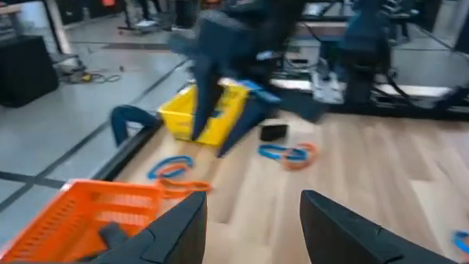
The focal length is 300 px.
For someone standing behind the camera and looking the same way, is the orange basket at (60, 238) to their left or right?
left
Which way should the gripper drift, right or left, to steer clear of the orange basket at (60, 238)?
right
